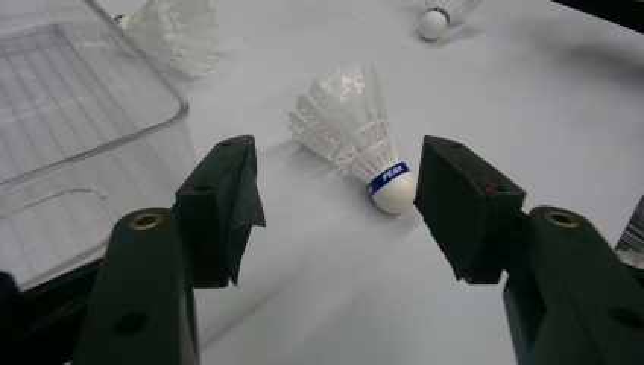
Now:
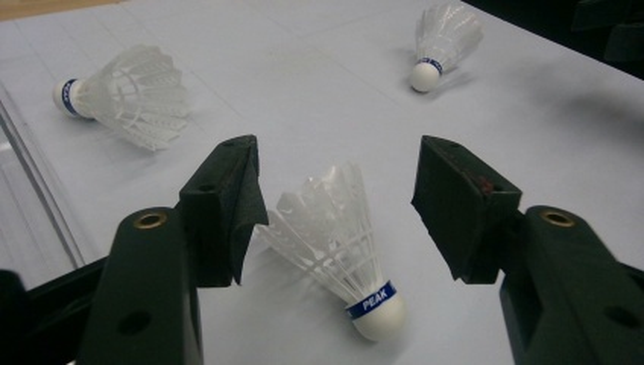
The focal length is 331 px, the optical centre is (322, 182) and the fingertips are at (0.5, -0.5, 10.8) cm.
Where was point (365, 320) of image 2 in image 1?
[383, 191]
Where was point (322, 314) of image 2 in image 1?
[346, 197]
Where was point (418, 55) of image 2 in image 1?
[427, 6]
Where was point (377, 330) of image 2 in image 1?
[393, 202]
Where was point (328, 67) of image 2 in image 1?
[343, 20]
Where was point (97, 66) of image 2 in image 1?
[141, 2]
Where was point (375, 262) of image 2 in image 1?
[392, 146]
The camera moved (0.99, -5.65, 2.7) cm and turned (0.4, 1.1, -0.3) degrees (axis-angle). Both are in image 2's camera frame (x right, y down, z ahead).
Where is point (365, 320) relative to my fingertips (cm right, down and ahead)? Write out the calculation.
Same point in image 1: (383, 191)
Lens distortion: small
Corrected for the turn = (383, 191) rotated by (-0.4, -1.1, 0.3) degrees = (376, 194)
Shift in y = 194 - 320 = -126 px
Pixels from centre = 194 - 182 = 12 px
Depth = (focal length * move down - pixels from centre * move ahead) / shift = (331 * (-5.65) - 12 * 2.7) / (-126) = (-1870.15 - 32.4) / (-126) = -1902.55 / (-126) = 15.1 cm
Right of the camera = (x - centre x) * depth / focal length = (365 - 322) * 15.1 / 331 = 2.0 cm
Down from the camera = (y - centre y) * depth / focal length = (320 - 182) * 15.1 / 331 = 6.3 cm
Offset = (right, down, depth) - fingertips = (2.0, 6.3, 15.1) - (0.5, -0.5, 10.8) = (1.5, 6.8, 4.3) cm
Between the fingers? no
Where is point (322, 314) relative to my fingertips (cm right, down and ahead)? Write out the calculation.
Same point in image 1: (346, 197)
Lens distortion: small
Corrected for the turn = (346, 197) rotated by (-0.4, -1.1, 0.3) degrees = (340, 199)
Shift in y = 199 - 314 = -115 px
Pixels from centre = 199 - 182 = 17 px
Depth = (focal length * move down - pixels from centre * move ahead) / shift = (331 * (-5.65) - 17 * 2.7) / (-115) = (-1870.15 - 45.9) / (-115) = -1916.05 / (-115) = 16.7 cm
Right of the camera = (x - centre x) * depth / focal length = (322 - 322) * 16.7 / 331 = 0.0 cm
Down from the camera = (y - centre y) * depth / focal length = (314 - 182) * 16.7 / 331 = 6.7 cm
Offset = (right, down, depth) - fingertips = (0.0, 6.7, 16.7) - (0.5, -0.5, 10.8) = (-0.5, 7.2, 5.9) cm
Between the fingers? no
